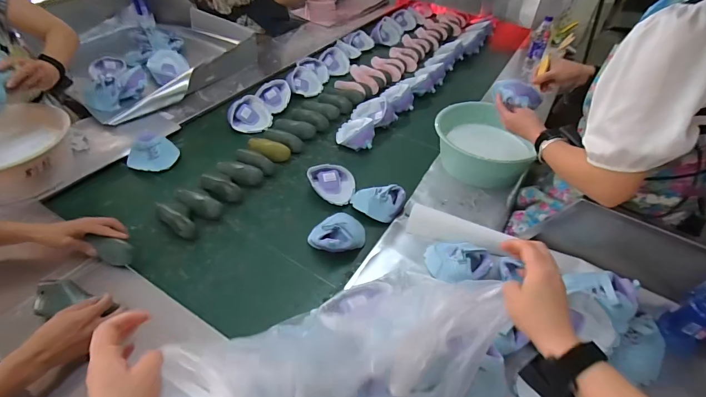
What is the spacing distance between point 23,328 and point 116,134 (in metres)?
0.645

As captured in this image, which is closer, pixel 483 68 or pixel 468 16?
pixel 483 68

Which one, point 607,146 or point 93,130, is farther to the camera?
point 93,130

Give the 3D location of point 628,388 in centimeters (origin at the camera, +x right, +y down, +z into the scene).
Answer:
(24.5, 16.9, 32.3)

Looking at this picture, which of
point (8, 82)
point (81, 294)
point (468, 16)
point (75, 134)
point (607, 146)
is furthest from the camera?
point (468, 16)

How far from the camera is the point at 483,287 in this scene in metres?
0.467

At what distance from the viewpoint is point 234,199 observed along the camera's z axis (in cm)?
96.6

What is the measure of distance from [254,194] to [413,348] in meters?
0.712

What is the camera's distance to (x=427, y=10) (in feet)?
7.161

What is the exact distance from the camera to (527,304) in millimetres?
394

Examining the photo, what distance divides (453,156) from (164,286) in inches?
31.22

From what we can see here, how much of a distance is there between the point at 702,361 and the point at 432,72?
3.851ft

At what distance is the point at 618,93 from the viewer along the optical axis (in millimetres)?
604

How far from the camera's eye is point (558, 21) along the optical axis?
1.827 m

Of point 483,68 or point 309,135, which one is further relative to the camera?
point 483,68

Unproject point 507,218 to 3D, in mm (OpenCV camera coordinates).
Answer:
(407, 52, 958)

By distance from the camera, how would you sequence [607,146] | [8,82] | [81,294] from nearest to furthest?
1. [607,146]
2. [81,294]
3. [8,82]

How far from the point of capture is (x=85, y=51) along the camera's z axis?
4.632 feet

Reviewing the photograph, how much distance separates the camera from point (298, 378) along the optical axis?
36.2cm

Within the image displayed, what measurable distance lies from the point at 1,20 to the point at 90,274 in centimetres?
75.8

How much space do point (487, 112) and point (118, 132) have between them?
1.170 meters

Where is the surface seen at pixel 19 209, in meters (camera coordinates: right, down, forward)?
(-0.806, 0.026, 0.877)

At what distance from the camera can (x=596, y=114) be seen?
64.8 cm
